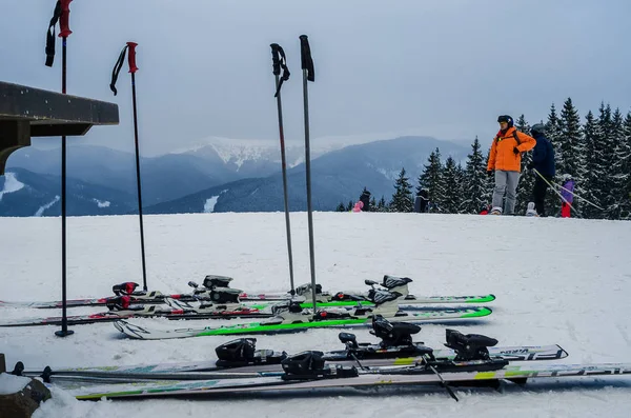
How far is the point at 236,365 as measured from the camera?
3994mm

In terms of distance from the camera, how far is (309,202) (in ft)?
17.4

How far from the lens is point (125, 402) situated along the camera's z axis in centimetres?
349

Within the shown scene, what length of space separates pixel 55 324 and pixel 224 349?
264 cm

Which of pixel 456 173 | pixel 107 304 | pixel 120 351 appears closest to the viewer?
pixel 120 351

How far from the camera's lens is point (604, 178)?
44.7 meters

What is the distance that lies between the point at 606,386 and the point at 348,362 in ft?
6.51

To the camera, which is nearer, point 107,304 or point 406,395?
point 406,395

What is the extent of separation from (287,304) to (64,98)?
3292 mm

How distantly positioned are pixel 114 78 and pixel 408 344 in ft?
15.4

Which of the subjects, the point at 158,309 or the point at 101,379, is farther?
the point at 158,309

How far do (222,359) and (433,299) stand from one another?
3.04 m

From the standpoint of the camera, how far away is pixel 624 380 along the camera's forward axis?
13.0 feet

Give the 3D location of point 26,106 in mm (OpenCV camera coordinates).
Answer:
(-1622, -573, 2799)

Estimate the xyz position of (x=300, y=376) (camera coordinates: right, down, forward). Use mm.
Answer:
(-113, 1241, 3699)

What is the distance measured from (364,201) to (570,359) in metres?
17.4

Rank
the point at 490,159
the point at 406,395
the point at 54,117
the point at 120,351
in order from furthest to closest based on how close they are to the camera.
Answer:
1. the point at 490,159
2. the point at 120,351
3. the point at 406,395
4. the point at 54,117

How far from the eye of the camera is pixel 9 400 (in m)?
2.90

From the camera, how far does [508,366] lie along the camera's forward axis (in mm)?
3863

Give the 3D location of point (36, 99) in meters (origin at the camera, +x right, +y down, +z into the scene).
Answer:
(-1.62, -0.64, 2.89)

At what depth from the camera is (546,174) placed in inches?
550

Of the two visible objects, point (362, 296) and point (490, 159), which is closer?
point (362, 296)

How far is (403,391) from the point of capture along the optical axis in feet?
12.4
